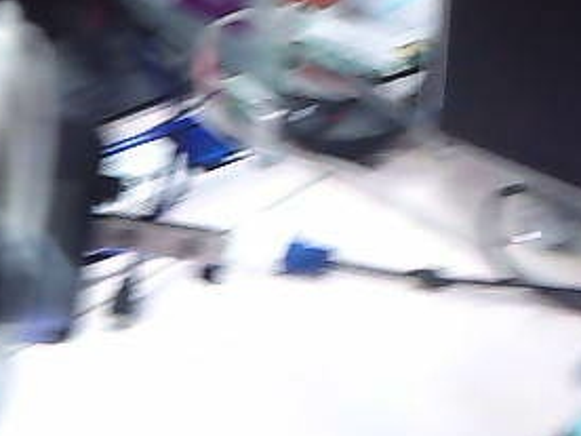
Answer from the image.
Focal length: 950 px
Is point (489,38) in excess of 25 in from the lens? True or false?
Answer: False.
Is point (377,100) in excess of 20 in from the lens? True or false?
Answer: True.
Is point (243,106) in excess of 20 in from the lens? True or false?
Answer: True.
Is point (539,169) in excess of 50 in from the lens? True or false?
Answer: False.
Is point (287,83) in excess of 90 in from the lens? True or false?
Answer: False.
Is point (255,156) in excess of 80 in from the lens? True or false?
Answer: False.
